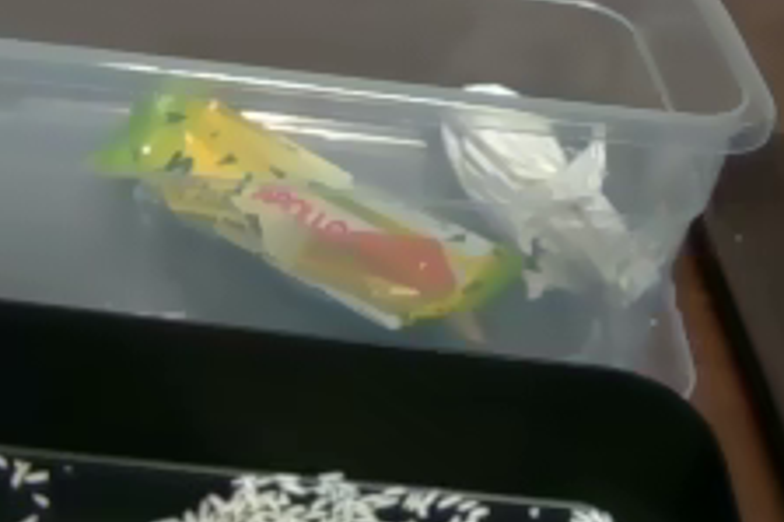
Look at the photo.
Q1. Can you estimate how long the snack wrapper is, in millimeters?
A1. 103 millimeters.

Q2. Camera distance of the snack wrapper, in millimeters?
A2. 292 millimeters.

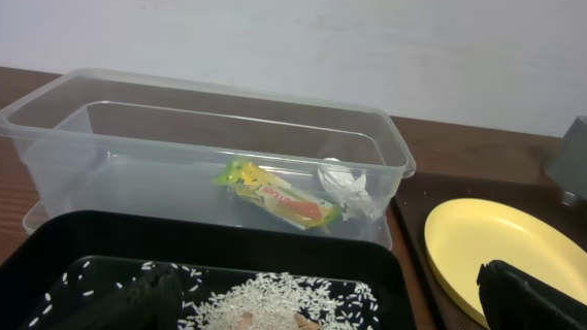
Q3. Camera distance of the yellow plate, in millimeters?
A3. 378 millimeters.

